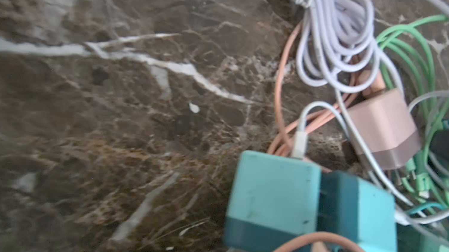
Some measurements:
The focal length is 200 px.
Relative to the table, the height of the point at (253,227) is 2.8 cm.
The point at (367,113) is 1.8 cm above the table.
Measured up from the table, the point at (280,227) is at 3.4 cm.
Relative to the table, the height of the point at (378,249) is 3.8 cm.
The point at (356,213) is 3.8 cm above the table.
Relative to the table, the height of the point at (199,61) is 0.0 cm.
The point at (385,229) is 3.7 cm above the table.
